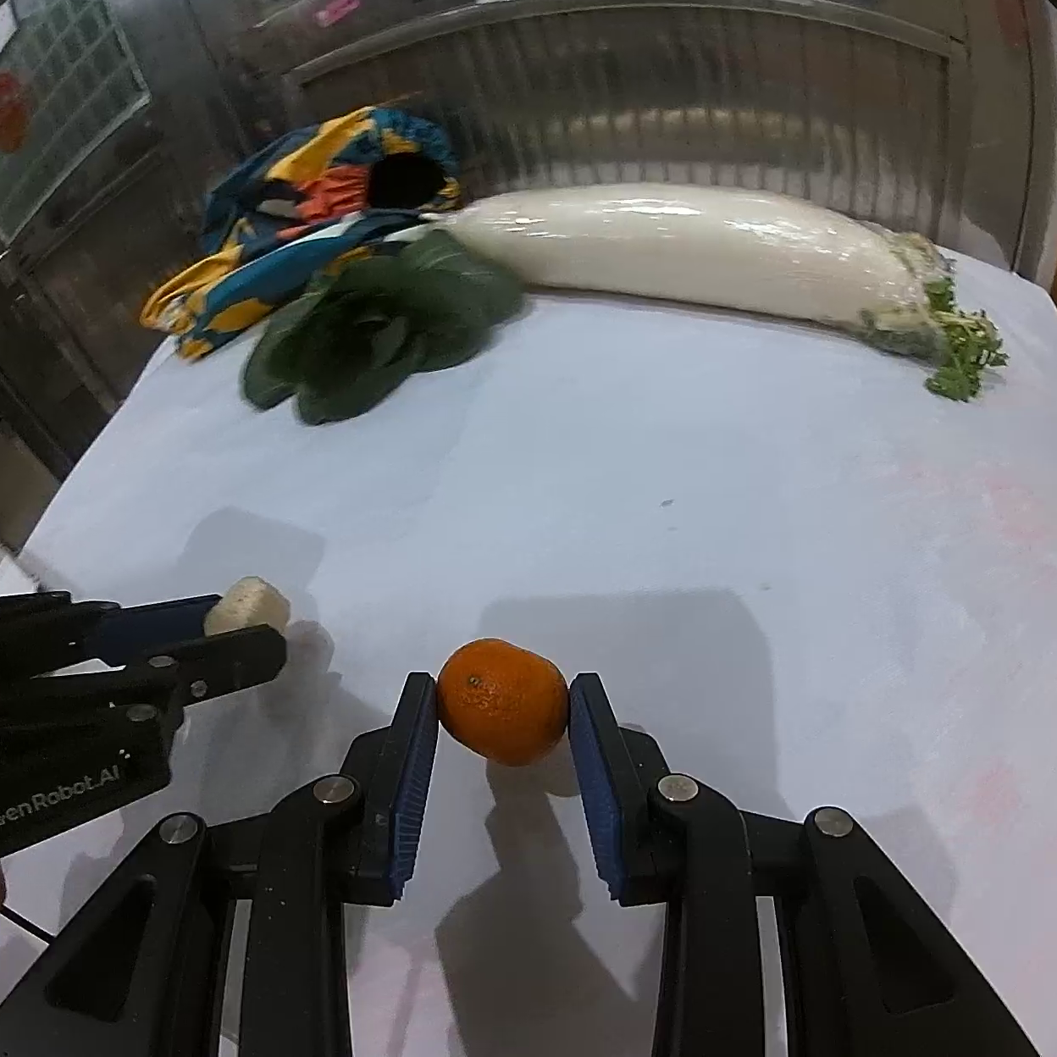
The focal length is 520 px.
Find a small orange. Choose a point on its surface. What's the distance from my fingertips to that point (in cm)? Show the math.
Where the fingertips would meet: pixel (496, 702), depth: about 12.9 cm
Small orange: pixel (503, 714), depth: about 11.0 cm
Ahead = object depth - fingertip depth = 11.0 - 12.9 = -1.9 cm
Right of the fingertips: about 0.1 cm
Down from the fingertips: about -0.2 cm
Total distance = sqrt(ahead^2 + right^2 + down^2) = sqrt((-1.9)^2 + 0.1^2 + (-0.2)^2) = 1.9 cm
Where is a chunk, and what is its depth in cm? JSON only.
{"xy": [251, 603], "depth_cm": 16.2}
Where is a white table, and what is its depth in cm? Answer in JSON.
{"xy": [742, 505], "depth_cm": 17.7}
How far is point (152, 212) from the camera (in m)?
0.502
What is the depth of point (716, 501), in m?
0.180
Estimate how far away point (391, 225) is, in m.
0.338
